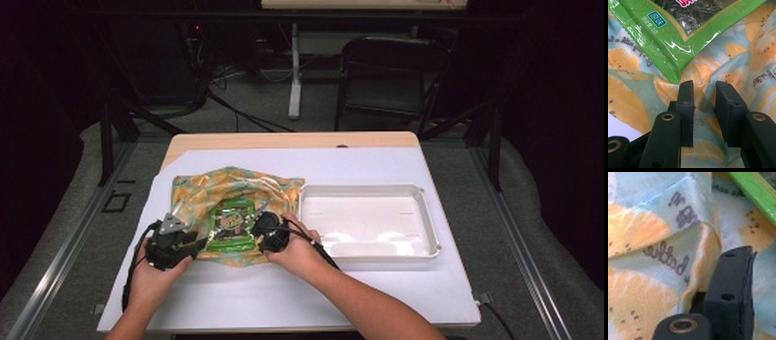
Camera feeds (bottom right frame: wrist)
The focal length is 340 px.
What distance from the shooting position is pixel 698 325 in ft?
0.244

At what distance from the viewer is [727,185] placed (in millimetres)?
164

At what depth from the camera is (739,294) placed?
0.079 metres

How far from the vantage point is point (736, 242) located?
0.487 ft

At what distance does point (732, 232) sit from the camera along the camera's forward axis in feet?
0.496

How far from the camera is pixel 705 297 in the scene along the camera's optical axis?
3.11 inches

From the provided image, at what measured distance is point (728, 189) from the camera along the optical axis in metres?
0.163

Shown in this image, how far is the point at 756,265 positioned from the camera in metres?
0.141

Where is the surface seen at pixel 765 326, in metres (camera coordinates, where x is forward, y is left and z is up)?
(0.128, -0.029, -0.028)

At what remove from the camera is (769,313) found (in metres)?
0.131
